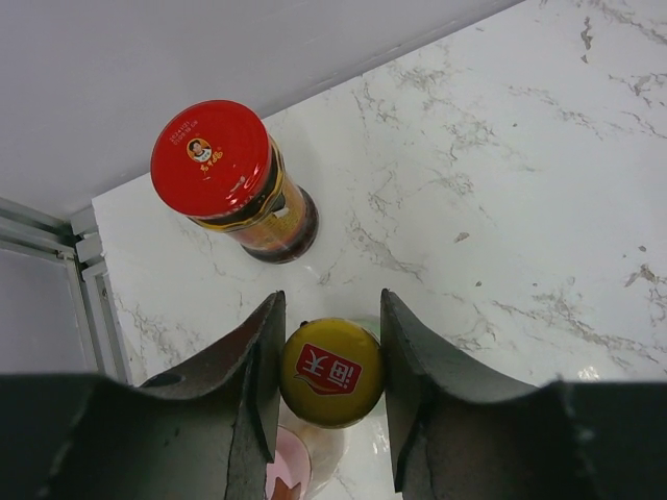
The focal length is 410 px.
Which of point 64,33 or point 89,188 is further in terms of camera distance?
point 89,188

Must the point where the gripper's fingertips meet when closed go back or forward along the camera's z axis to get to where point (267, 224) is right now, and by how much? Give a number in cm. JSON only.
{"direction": "forward", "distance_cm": 10.0}

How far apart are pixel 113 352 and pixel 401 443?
1.135 ft

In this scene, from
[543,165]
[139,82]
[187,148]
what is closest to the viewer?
[187,148]

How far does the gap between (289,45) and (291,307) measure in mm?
205

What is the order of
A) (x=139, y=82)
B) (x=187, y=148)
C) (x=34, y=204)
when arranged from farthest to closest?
(x=34, y=204) > (x=139, y=82) > (x=187, y=148)

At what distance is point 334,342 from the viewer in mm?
123

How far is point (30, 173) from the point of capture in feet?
1.088

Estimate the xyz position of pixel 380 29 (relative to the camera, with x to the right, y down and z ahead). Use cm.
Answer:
(3.4, -18.4, 33.7)

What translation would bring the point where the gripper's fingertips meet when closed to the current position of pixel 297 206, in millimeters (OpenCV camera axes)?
(-27, -49, 127)

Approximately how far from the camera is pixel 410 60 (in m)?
0.359

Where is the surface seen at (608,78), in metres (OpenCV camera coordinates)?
(0.216, -0.139, 0.325)

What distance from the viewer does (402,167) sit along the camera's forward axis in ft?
1.103

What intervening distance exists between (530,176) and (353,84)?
170mm

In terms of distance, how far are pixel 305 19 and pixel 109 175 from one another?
223 mm

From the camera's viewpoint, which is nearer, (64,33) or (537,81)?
(64,33)

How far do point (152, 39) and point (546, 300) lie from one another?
0.327 m

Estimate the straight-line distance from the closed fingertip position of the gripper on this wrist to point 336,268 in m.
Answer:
0.176

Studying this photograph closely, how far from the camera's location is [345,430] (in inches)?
11.65

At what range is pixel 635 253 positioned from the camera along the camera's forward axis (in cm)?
29.1

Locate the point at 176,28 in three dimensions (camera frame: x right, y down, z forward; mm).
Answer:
(-108, -148, 268)

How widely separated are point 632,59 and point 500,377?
1.214ft

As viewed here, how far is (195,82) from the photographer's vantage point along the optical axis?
31.4cm

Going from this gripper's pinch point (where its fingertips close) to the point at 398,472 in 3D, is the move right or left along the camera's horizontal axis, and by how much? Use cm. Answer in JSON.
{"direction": "right", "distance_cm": 1.7}

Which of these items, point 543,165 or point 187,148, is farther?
point 543,165

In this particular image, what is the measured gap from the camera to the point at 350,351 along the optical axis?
12.2 centimetres

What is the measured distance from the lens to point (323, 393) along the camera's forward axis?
120 mm
